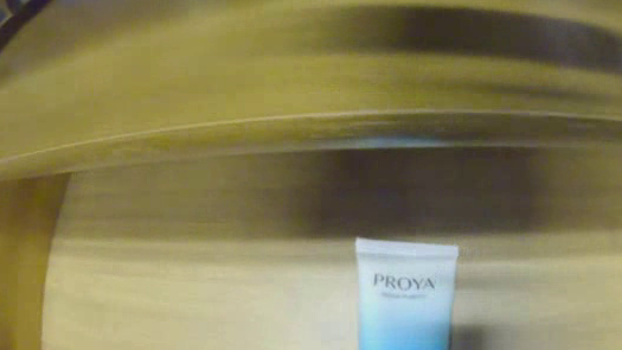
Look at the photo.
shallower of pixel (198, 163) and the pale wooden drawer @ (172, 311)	The pale wooden drawer @ (172, 311)
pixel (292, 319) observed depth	16.3 centimetres
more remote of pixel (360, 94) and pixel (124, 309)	Pixel (124, 309)
